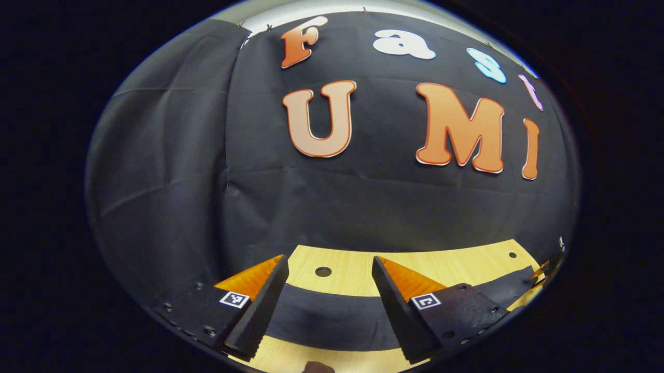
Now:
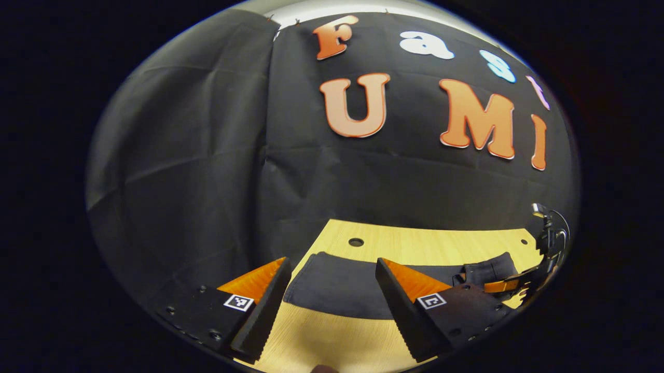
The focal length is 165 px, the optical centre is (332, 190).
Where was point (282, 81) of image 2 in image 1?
[243, 95]
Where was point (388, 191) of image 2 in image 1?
[358, 216]
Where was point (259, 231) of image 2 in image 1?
[229, 257]
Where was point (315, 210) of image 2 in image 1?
[283, 234]
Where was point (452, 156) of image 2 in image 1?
[430, 175]
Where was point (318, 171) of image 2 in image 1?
[282, 195]
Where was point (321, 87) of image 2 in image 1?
[284, 100]
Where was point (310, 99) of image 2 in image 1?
[273, 115]
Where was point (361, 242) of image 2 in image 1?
[329, 271]
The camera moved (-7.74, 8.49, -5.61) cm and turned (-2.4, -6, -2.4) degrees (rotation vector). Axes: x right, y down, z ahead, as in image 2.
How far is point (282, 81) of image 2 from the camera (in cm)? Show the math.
In image 1: (243, 95)
Lens distortion: too large to triangulate
Depth ≈ 61.5 cm
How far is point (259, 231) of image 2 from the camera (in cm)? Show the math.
In image 1: (229, 257)
Lens distortion: too large to triangulate
Depth ≈ 75.0 cm
